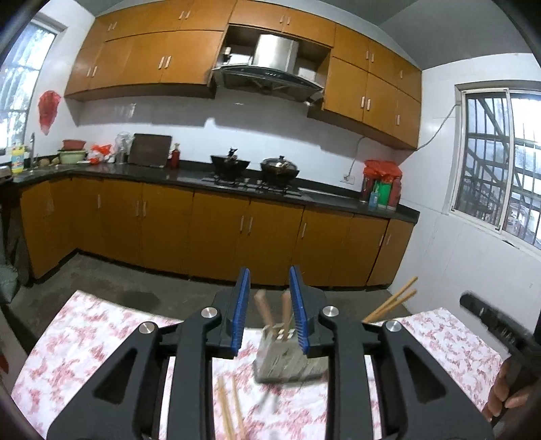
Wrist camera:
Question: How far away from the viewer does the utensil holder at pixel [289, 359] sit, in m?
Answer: I'd say 0.262 m.

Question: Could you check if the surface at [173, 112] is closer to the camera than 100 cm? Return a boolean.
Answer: False

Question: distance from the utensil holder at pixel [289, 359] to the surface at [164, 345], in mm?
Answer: About 264 mm.

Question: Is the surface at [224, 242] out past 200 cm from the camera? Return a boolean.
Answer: False

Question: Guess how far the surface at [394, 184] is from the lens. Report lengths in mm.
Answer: It's about 1851 mm away.

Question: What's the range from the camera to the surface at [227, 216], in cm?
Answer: It's about 138.2 cm away.

